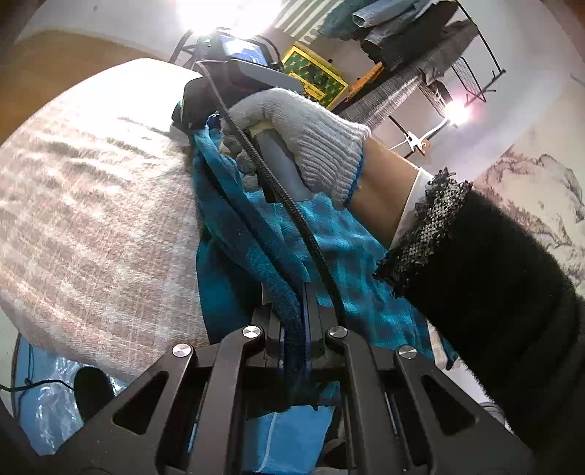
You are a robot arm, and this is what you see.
what is distance of point <153, 251> to the camera
I need it in cm.
18.6 cm.

Please determine whether point <175, 86> is closer to the camera than point <331, 166>.
No.

how far away is point <178, 181> from the camera in this shot
I need it in cm.
25.1 cm.

Tell me the distance from the viewpoint to point <308, 147>. I need it in cm.
15.6 cm.

How far is point <123, 104> from point <175, 86> (cm)?
16.1 cm.

